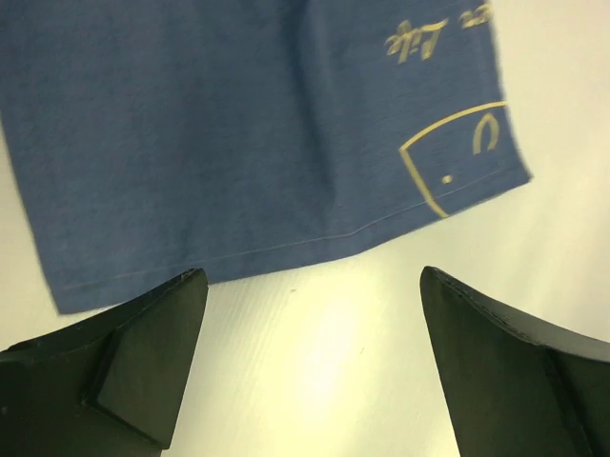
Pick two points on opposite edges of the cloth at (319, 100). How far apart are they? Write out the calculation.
True size ≈ 38.8 cm
Edge pixels: (12, 162), (494, 65)
Size in the image = √((494 - 12)² + (162 - 65)²) = 492 px
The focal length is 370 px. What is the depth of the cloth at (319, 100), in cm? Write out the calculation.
Distance = focal length · true size / size in the image = 370 · 38.8 / 492 = 29.2 cm
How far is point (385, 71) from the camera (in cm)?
30.4
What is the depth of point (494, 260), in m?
0.348
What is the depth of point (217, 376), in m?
0.302
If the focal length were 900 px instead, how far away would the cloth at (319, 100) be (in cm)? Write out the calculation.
Distance = focal length · true size / size in the image = 900 · 38.8 / 492 = 71.0 cm
